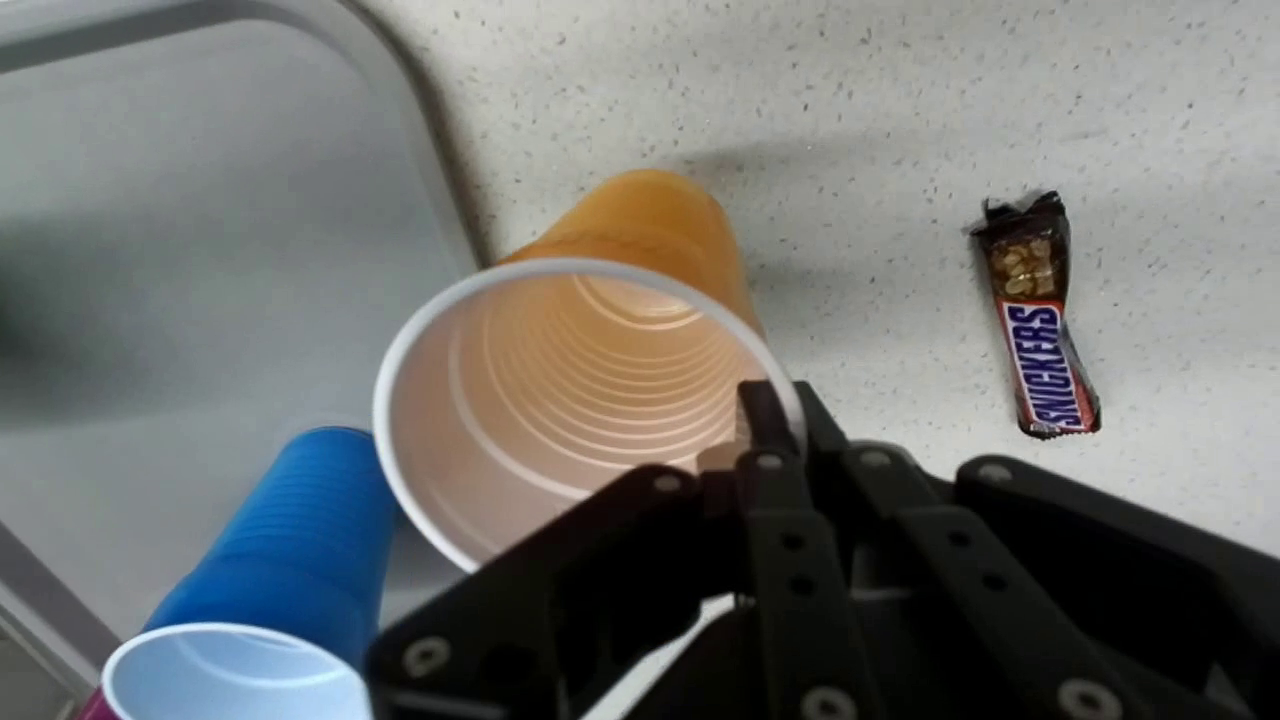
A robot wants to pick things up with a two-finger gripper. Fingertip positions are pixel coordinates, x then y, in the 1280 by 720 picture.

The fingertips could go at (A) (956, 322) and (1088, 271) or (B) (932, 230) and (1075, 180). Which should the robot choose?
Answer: A

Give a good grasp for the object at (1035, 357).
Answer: [[971, 342], [1071, 304]]

